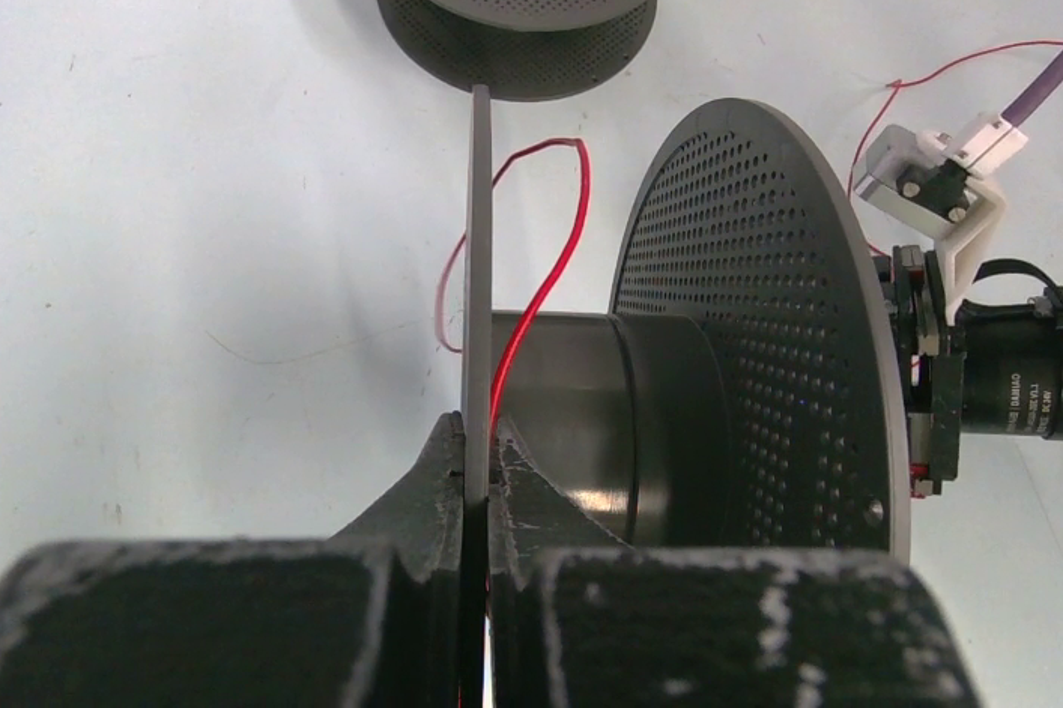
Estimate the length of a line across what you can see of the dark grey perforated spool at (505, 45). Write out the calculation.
Real size ≈ 16.4 cm
Opposite edges: (395, 41), (637, 50)
Apparent size = √((637 - 395)² + (50 - 41)²) = 242 px
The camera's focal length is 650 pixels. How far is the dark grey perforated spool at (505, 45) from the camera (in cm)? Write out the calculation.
Depth = focal length · real size / apparent size = 650 · 16.4 / 242 = 44.0 cm
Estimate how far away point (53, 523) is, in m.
0.331
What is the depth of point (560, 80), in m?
0.425
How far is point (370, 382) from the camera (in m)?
0.364
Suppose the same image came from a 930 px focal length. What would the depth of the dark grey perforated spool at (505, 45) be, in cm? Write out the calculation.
Depth = focal length · real size / apparent size = 930 · 16.4 / 242 = 63.0 cm
